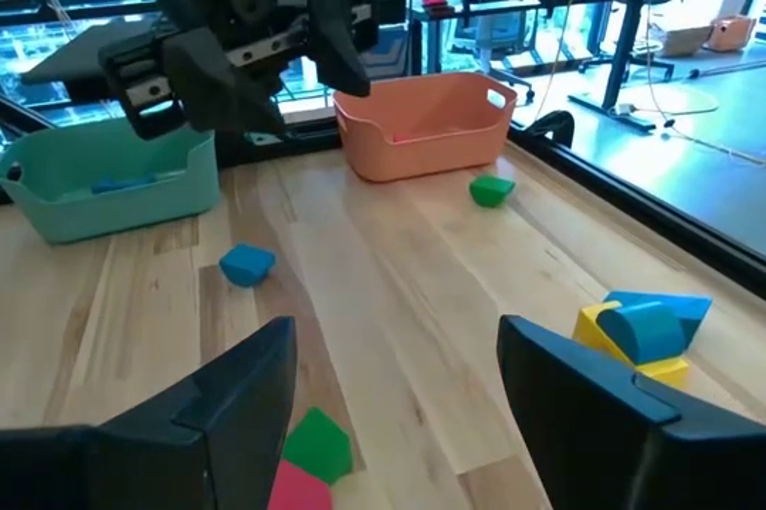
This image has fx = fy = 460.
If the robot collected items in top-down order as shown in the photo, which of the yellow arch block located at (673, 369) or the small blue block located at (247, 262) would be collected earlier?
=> the small blue block
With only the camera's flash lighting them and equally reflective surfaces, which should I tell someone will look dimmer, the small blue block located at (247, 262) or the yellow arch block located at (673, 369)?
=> the small blue block
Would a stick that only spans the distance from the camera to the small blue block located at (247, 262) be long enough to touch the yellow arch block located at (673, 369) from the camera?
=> yes
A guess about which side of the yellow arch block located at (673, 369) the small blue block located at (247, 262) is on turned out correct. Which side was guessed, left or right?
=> left
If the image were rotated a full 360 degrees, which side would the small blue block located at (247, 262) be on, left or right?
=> left
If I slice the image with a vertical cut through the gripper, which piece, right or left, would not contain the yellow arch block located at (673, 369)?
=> left
